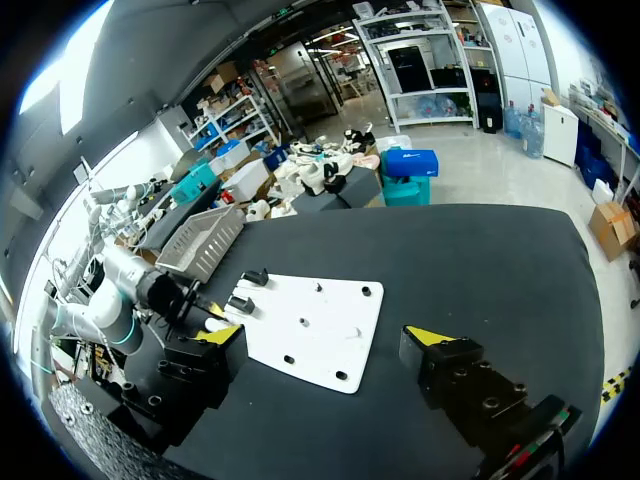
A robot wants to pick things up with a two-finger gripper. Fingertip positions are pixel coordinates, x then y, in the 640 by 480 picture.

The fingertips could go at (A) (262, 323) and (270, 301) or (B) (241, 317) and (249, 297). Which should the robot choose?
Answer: B

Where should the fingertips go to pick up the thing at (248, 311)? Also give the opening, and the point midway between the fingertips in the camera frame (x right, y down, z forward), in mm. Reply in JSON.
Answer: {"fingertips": [[241, 320], [250, 295]], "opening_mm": 52, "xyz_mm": [-141, 103, 355]}

